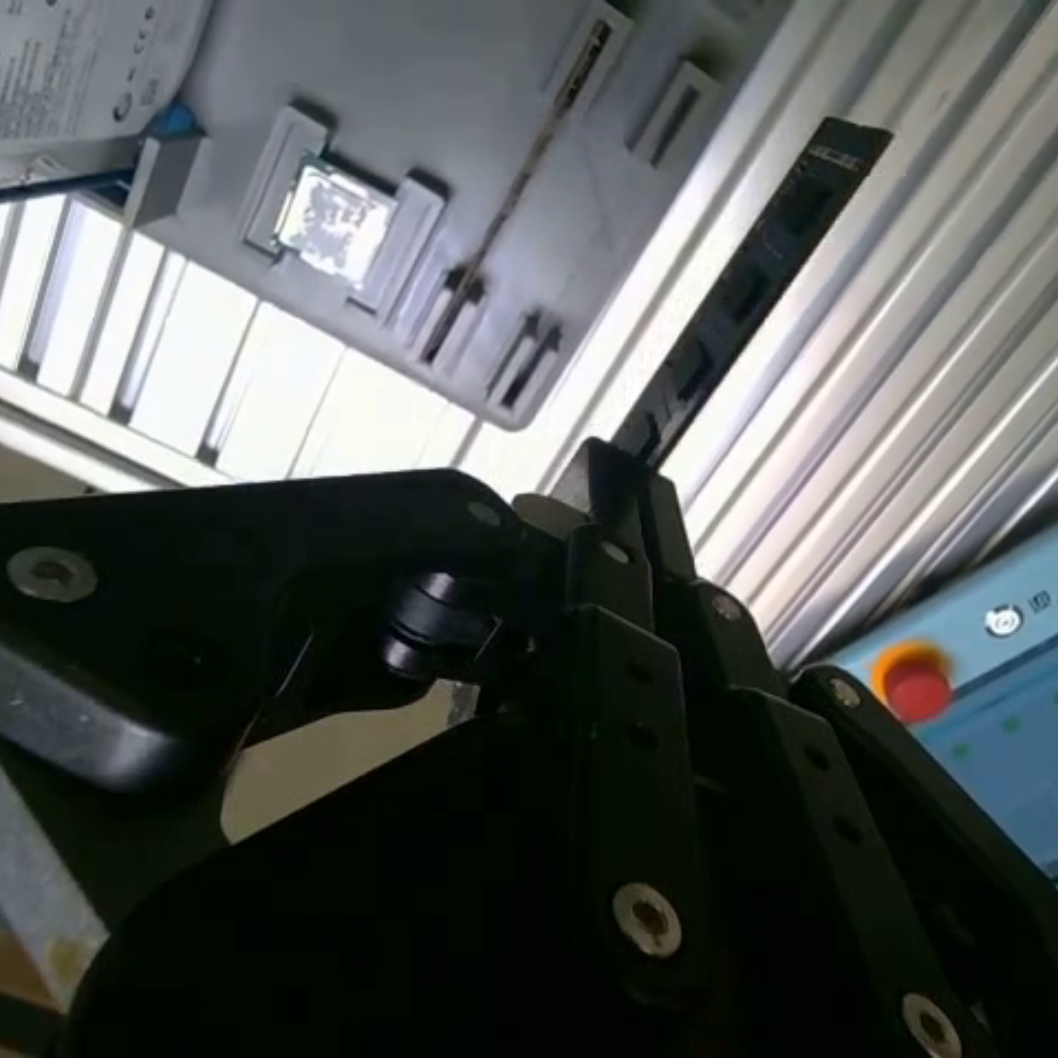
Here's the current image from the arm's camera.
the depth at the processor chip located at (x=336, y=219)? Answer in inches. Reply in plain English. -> The processor chip located at (x=336, y=219) lies at roughly 12.7 inches from the camera.
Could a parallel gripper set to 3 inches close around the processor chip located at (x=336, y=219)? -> Yes
